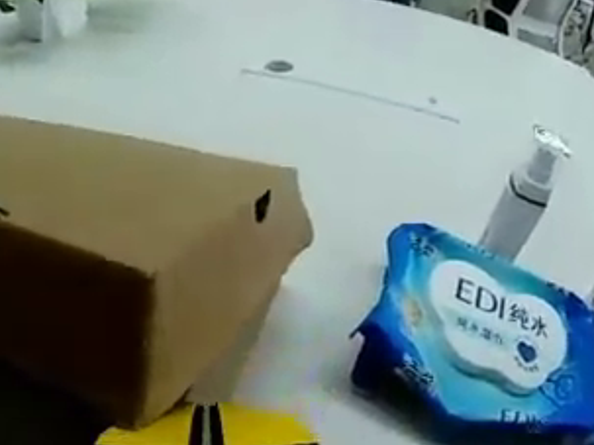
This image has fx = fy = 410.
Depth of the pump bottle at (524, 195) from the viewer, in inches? Close to 9.6 in.
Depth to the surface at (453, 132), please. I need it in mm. Roughly 460 mm from the viewpoint.
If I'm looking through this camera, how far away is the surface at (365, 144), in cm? Depth: 41.5 cm.
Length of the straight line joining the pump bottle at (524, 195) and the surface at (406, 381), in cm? Around 14.1 cm.
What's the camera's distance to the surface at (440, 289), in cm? Looks like 24.0 cm.
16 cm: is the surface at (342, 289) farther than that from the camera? yes
